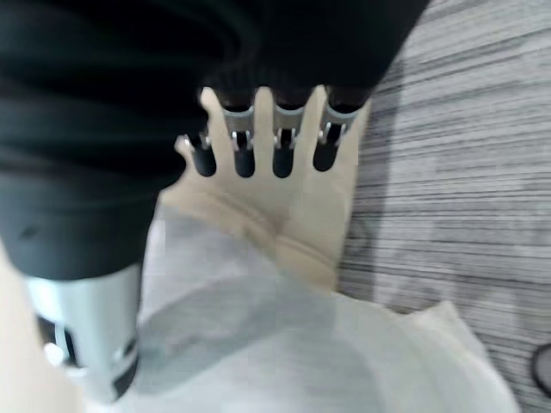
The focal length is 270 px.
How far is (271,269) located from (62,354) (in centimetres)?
11.2

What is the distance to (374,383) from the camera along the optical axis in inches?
5.52

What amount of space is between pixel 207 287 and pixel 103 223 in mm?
90

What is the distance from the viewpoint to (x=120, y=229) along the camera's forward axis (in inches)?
2.43

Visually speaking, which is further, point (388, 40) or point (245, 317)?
point (245, 317)

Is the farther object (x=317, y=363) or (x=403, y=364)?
(x=403, y=364)

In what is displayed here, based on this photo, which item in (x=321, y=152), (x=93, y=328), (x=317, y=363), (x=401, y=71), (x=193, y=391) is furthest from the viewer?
(x=401, y=71)

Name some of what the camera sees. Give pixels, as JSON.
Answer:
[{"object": "cushion", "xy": [301, 345]}]

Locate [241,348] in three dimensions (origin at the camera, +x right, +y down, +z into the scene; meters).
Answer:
(-0.010, 0.059, 0.125)

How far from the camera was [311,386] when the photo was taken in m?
0.123

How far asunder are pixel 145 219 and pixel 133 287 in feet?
0.066

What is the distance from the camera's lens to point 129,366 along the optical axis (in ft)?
0.274

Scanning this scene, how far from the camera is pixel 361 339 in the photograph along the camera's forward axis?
15.5 cm

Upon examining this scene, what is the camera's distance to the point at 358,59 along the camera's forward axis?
6.8 cm

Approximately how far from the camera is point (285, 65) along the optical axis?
67 millimetres

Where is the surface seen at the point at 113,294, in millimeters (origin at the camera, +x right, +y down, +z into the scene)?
(-37, 19, 68)

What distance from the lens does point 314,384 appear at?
12.4cm
